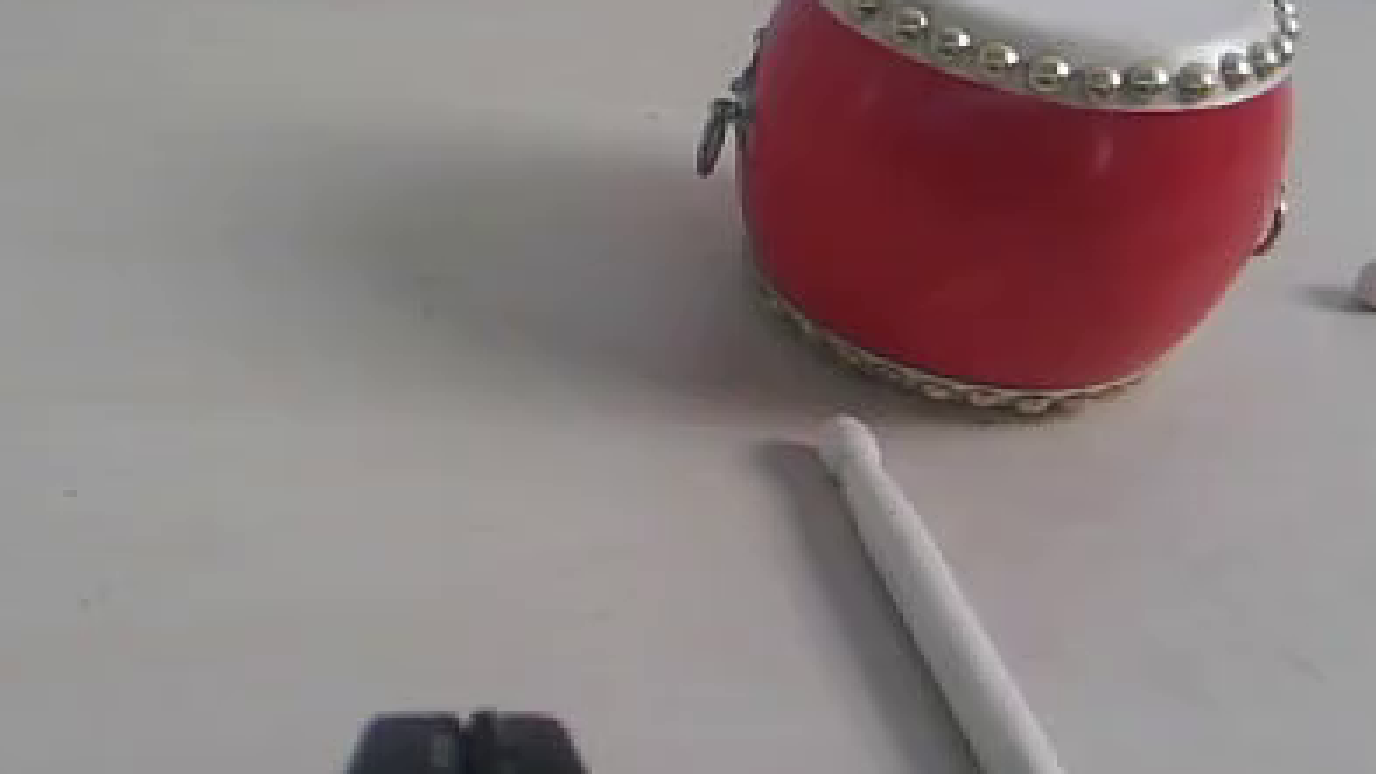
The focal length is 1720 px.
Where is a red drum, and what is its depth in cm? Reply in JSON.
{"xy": [1010, 106], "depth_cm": 41.0}
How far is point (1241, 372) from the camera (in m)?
0.49
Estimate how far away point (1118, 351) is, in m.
0.45
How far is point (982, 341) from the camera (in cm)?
44.7
